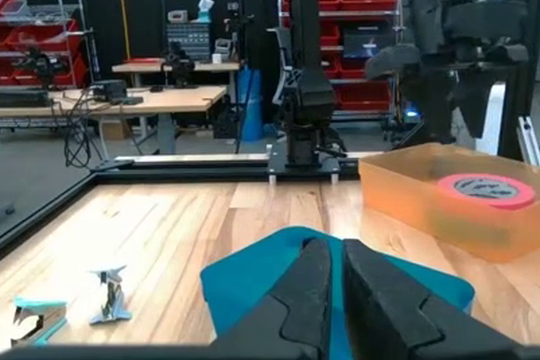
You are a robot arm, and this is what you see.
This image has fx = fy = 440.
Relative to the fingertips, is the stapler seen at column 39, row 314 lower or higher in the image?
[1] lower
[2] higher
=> 1
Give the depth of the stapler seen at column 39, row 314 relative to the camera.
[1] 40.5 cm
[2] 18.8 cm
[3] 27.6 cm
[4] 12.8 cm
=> 1
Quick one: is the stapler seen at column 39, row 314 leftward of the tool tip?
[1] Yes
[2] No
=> 1
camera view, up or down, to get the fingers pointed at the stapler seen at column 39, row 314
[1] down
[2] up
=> 1
